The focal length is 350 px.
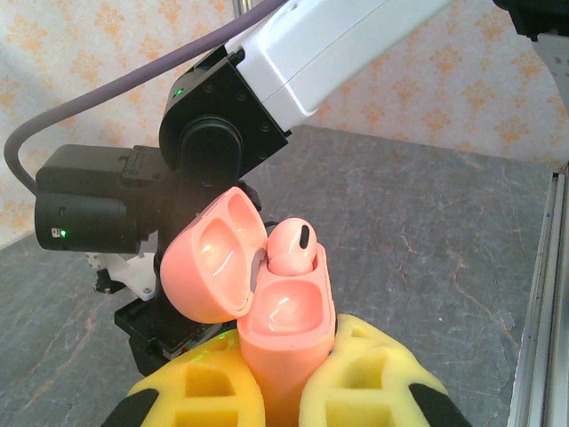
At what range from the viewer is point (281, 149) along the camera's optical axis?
771 millimetres

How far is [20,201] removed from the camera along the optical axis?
58.3 centimetres

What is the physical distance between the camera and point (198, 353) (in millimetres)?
75

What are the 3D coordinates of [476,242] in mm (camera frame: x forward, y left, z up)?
(475, -268, -38)

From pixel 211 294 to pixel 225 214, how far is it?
0.031 metres

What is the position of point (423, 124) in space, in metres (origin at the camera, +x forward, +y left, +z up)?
(0.762, -0.314, 0.198)

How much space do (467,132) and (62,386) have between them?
2.597ft

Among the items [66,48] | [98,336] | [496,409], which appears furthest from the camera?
[66,48]

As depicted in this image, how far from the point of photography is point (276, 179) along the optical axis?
667mm

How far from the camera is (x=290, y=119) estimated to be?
7.86 inches

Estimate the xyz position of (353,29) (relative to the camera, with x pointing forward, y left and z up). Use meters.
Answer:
(0.185, -0.039, 0.098)

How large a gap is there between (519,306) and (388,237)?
6.93 inches

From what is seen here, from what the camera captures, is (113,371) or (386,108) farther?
(386,108)

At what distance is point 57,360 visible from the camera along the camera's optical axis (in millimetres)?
383

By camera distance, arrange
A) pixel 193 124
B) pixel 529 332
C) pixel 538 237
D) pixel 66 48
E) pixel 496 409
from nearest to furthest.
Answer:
pixel 193 124
pixel 496 409
pixel 529 332
pixel 538 237
pixel 66 48

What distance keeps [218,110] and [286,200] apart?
16.52 inches

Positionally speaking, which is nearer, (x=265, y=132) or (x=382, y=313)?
(x=265, y=132)

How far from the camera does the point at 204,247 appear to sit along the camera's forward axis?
0.080m

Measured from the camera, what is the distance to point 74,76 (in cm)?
60.5

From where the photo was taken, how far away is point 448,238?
48.7 centimetres

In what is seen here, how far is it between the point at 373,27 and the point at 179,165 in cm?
13.0

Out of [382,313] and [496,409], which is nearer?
[496,409]

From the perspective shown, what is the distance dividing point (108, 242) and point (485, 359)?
14.01 inches
